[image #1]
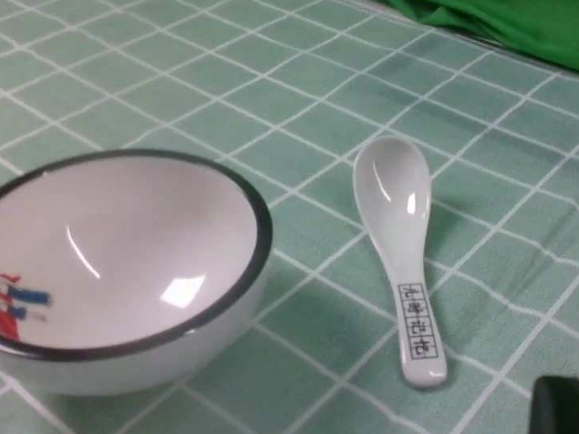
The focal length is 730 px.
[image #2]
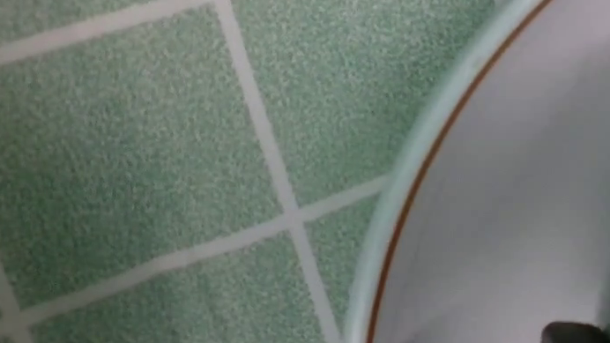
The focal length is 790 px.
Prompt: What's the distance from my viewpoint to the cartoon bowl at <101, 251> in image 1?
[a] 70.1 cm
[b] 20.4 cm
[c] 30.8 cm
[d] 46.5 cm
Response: c

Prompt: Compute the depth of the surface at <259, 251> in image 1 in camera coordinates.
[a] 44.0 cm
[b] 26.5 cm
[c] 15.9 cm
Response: b

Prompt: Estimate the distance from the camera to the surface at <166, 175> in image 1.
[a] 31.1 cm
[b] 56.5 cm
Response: a

